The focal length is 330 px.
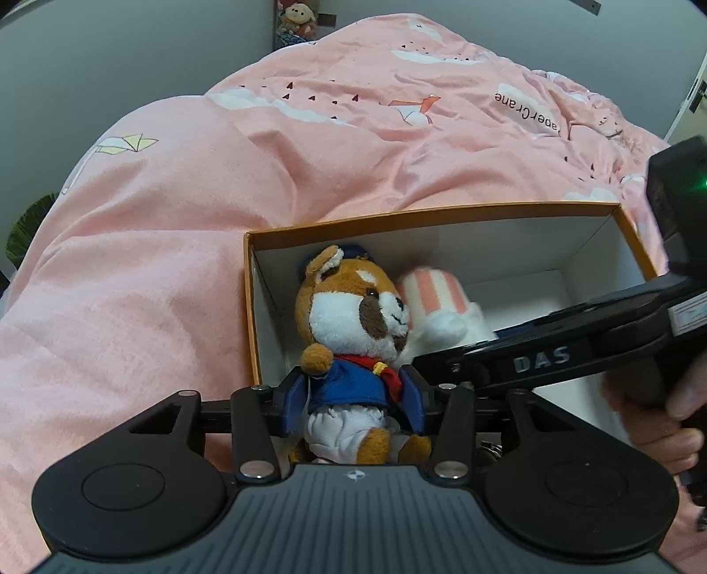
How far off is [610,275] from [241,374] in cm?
30.9

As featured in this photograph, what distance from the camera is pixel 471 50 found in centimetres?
81.4

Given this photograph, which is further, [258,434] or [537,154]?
[537,154]

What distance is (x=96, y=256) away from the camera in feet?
0.48

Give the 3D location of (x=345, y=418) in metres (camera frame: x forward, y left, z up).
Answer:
(0.126, 0.004, -0.050)

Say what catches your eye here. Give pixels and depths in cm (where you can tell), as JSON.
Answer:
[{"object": "brown bear plush", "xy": [354, 318], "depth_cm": 14.9}, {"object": "pink duvet", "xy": [265, 176], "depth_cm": 24.6}, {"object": "green plant", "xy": [26, 230]}]

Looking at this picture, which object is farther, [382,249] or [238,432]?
[382,249]

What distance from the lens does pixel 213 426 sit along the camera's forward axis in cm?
8.8

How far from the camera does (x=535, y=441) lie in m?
0.06

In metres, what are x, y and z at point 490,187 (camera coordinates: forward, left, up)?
(0.337, -0.152, 0.122)

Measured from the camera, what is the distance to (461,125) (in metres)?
0.44

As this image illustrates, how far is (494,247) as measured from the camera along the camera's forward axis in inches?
9.42

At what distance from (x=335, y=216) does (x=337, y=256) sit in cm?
16.2

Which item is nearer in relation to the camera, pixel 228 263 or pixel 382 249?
pixel 228 263

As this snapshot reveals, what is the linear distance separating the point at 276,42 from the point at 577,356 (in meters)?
2.29

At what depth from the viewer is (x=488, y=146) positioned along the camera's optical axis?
0.38 m

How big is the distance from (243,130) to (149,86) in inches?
49.64

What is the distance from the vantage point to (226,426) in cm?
8.9
